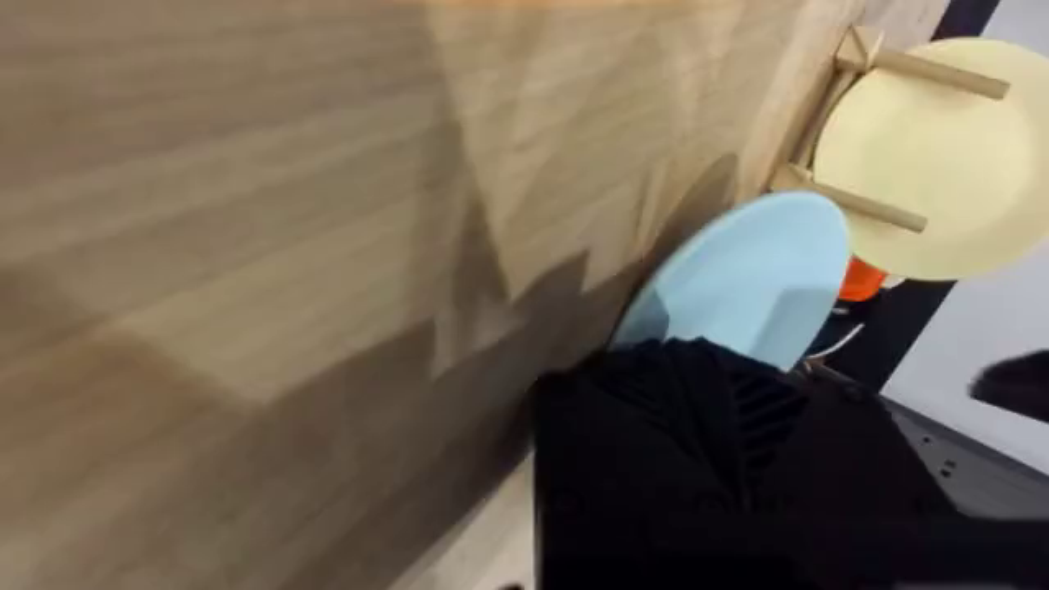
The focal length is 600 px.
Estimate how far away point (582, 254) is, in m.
0.14
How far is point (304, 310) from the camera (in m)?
0.07
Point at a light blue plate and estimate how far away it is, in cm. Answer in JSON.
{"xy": [738, 279], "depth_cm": 20.7}
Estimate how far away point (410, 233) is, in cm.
8.0
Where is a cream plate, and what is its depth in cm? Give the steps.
Position in the image: (935, 156)
Opposite edges: (931, 43), (931, 279)
Apparent size = 279 − 43 = 236 px
Actual size ≈ 11.2 cm
Distance from the camera = focal length × actual size ÷ apparent size = 600 × 11.2 ÷ 236 = 28.5 cm
